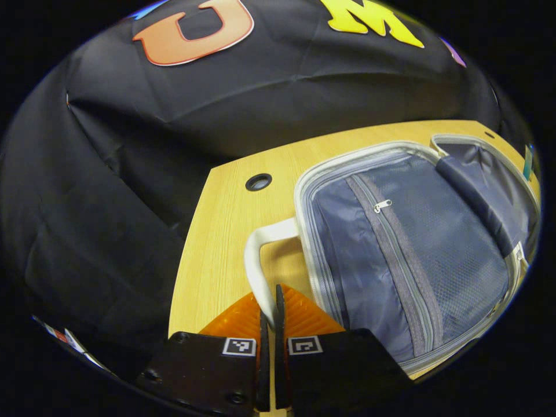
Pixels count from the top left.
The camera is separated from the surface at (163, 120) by 341 mm.
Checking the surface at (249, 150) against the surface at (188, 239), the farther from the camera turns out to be the surface at (249, 150).
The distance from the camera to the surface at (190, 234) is 280 mm.
